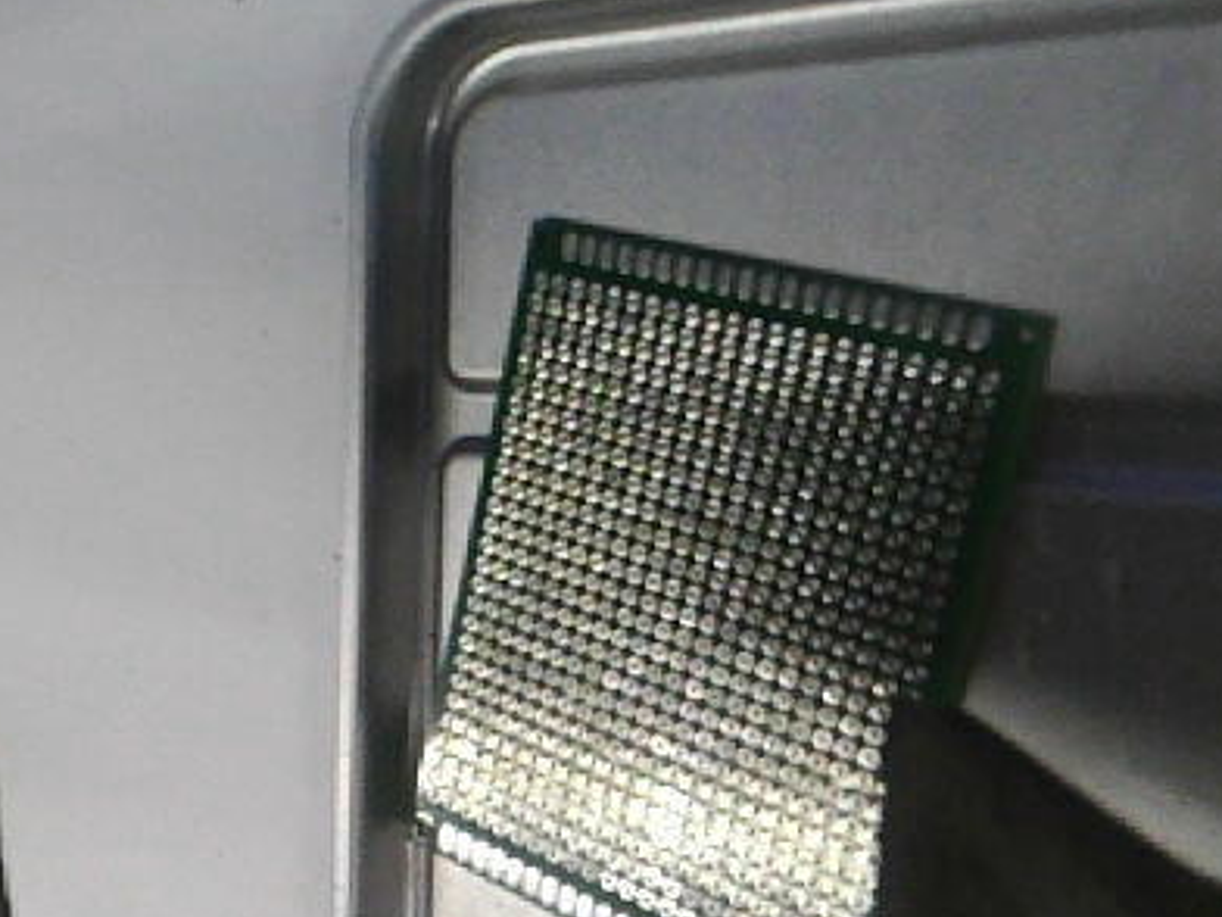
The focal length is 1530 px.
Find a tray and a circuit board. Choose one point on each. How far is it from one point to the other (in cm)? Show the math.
Tray: pixel (1108, 101), depth ~ 14.8 cm
Circuit board: pixel (752, 460), depth ~ 16.8 cm
Difference in the image plane ~ 4.5 cm
Depth difference = 16.8 - 14.8 = 2.0 cm
Straight-line distance = sqrt(difference in the image plane**2 + depth difference**2) = sqrt(4.5**2 + 2.0**2) = 4.9 cm
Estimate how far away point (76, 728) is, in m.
0.24
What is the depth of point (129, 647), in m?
0.23
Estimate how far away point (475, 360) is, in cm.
19.1
